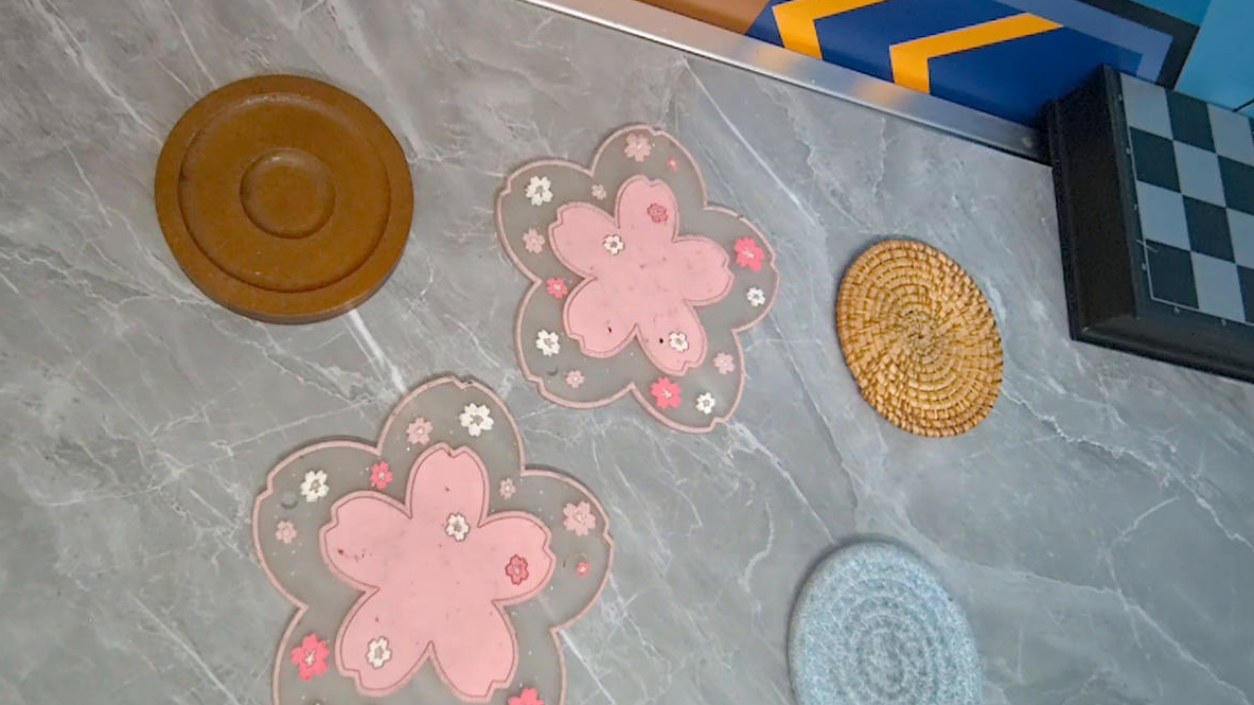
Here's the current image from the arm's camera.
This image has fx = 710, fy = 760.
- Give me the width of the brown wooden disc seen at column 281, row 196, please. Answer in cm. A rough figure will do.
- 11 centimetres
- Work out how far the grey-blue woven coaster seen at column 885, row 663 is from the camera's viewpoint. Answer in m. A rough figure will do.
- 0.34 metres
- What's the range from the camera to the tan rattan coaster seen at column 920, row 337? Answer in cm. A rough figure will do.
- 40 centimetres
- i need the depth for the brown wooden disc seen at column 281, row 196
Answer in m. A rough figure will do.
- 0.32 metres
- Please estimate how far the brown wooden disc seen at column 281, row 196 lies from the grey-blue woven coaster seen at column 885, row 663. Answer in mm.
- 350 millimetres
